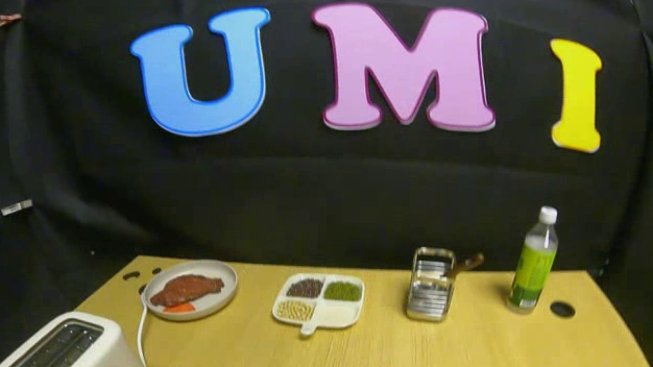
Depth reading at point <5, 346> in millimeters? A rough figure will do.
around 526 millimetres
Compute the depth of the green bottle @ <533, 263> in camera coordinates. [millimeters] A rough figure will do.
around 472 millimetres
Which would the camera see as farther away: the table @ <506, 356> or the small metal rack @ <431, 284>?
the small metal rack
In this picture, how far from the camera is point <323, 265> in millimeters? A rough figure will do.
around 764 millimetres
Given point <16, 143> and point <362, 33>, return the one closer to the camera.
point <362, 33>
